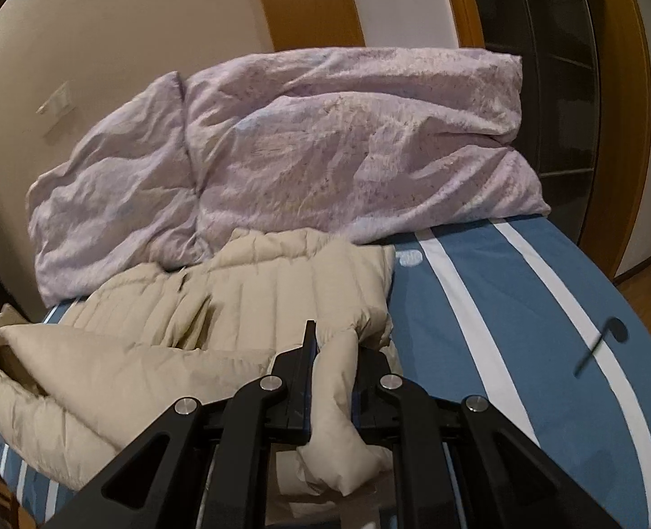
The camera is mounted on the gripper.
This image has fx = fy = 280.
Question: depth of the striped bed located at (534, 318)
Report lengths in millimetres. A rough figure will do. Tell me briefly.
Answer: From the viewpoint of this photo, the striped bed located at (534, 318) is 224 mm away.

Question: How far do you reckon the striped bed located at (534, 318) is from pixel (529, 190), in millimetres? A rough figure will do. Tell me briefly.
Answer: The striped bed located at (534, 318) and pixel (529, 190) sit about 230 mm from each other.

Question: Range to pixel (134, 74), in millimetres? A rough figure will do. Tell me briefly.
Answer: Measured from the camera, pixel (134, 74) is 364 mm away.

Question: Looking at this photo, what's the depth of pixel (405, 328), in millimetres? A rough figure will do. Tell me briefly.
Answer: The camera is separated from pixel (405, 328) by 264 mm.

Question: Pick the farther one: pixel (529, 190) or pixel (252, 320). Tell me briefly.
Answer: Ranking pixel (529, 190) and pixel (252, 320) by depth, the farther comes out as pixel (529, 190).

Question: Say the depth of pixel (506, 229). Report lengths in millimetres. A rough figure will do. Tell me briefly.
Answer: From the viewpoint of this photo, pixel (506, 229) is 349 mm away.

